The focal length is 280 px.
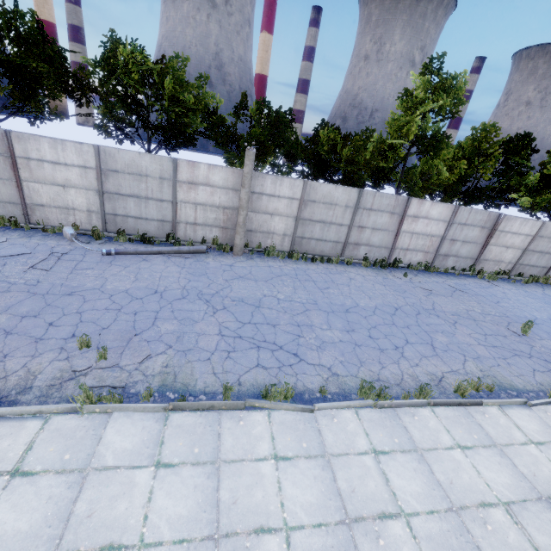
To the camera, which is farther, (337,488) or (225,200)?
(225,200)

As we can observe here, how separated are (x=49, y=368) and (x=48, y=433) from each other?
1.64 m

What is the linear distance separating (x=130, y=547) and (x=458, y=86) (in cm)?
1983

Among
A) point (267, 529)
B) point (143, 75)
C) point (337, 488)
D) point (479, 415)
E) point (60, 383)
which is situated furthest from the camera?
point (143, 75)

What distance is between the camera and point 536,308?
13.6 metres

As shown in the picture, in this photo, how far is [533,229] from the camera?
1612cm

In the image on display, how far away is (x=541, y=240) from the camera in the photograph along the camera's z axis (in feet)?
54.9

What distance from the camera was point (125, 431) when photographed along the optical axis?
4.88 metres

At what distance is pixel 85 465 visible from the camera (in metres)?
4.36

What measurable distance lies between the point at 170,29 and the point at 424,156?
73154 millimetres

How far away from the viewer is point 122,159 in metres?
11.5

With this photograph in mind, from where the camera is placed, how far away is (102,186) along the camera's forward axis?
11852 millimetres

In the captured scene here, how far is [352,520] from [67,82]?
66.3ft

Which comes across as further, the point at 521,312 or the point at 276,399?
the point at 521,312

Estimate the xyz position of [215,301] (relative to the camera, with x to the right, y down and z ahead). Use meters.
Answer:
(-2.00, 0.88, 9.19)

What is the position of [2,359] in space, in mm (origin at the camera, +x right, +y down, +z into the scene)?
(-5763, 1770, 5809)

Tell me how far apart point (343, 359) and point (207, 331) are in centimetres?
392

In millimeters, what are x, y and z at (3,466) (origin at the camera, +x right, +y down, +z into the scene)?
(-4068, 2847, 4113)

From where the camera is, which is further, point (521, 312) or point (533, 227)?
point (533, 227)

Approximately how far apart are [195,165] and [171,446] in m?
10.8

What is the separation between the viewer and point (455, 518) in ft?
15.0

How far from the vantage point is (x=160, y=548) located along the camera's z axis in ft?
12.0

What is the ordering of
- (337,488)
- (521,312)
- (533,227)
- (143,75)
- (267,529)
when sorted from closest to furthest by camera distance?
(267,529) → (337,488) → (521,312) → (143,75) → (533,227)
